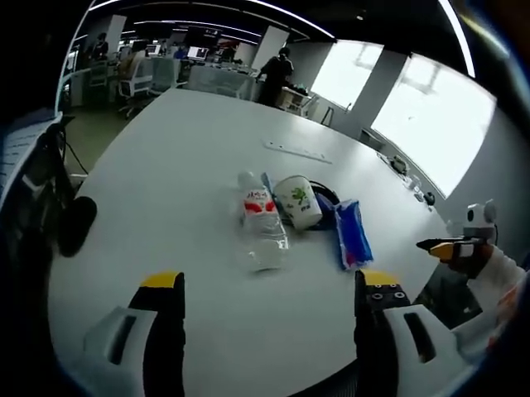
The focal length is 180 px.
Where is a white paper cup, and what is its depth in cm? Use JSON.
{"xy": [295, 193], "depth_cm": 29.2}
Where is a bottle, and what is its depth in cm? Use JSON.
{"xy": [266, 237], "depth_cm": 28.3}
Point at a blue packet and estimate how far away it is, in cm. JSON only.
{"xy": [354, 247], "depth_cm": 30.0}
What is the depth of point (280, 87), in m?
2.67
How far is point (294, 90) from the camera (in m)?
3.16
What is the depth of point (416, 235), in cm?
53.6
